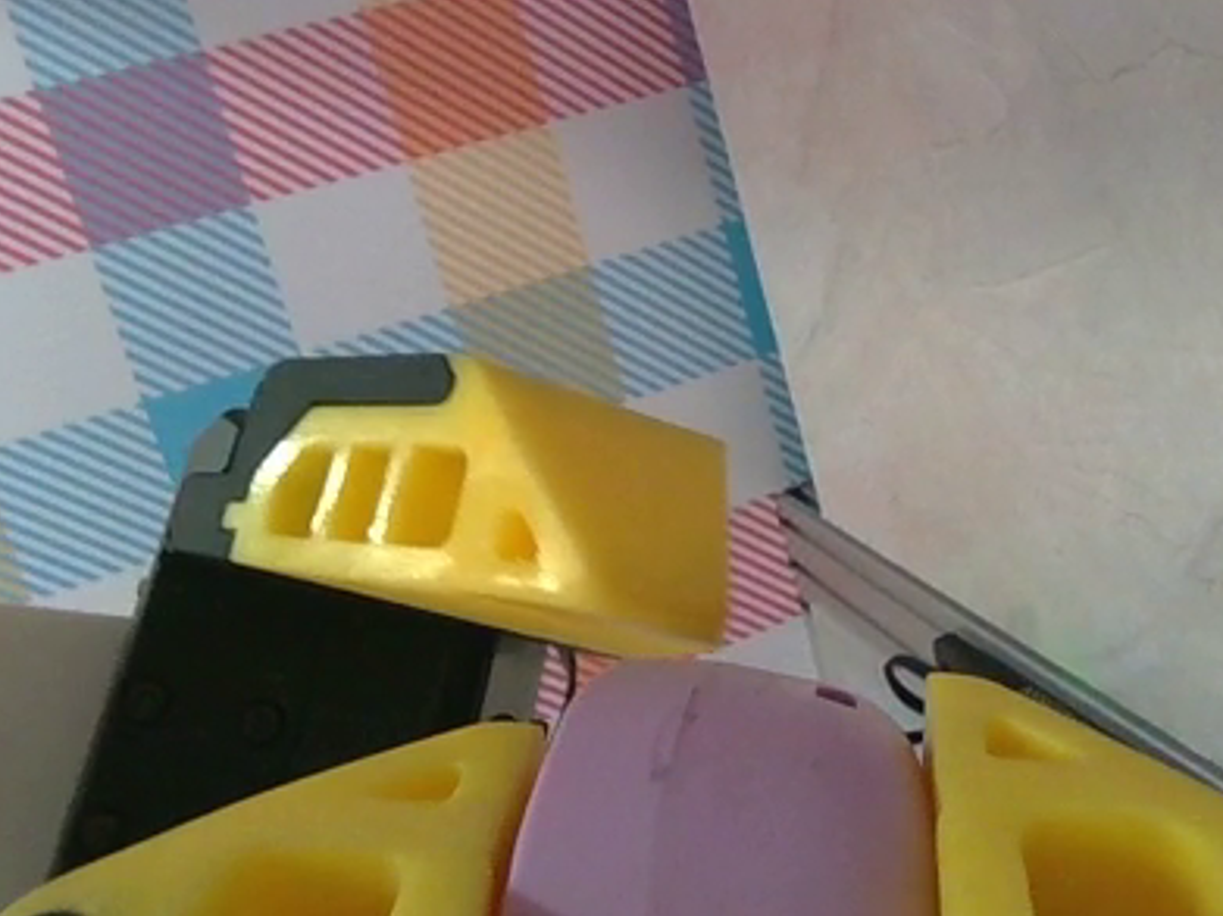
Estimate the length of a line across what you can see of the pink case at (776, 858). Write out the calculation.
Real size ~ 2.4 cm
Edge pixels: (514, 858), (930, 858)
Apparent size = 930 - 514 = 416 px
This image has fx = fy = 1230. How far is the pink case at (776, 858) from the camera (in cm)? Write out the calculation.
Depth = focal length * real size / apparent size = 1230 * 2.4 / 416 = 7.1 cm
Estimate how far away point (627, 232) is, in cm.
74.2
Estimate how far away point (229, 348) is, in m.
0.68
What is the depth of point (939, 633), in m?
0.59
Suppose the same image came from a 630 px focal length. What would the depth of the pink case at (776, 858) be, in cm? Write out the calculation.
Depth = focal length * real size / apparent size = 630 * 2.4 / 416 = 3.6 cm
